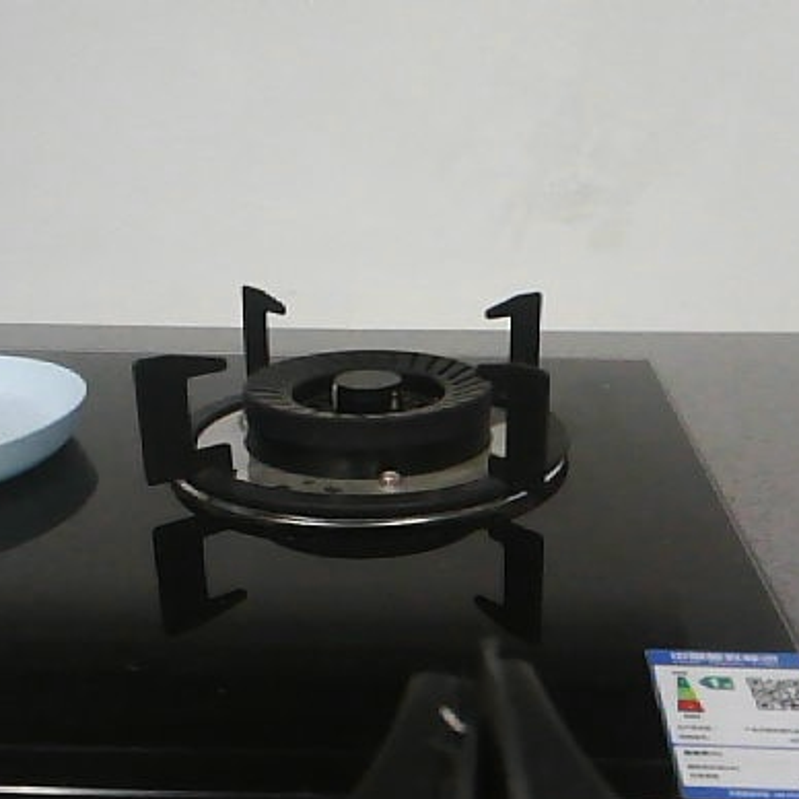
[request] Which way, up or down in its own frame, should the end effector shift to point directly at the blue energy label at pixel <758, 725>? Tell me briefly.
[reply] The gripper should go down.
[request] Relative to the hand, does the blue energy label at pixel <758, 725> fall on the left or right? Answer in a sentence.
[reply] Aligning the TCP with the blue energy label at pixel <758, 725> requires a shift to the right.
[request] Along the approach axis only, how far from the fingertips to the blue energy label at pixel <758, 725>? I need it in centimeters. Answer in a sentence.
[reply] The axial distance from the jaws to the blue energy label at pixel <758, 725> is 12.6 centimeters.
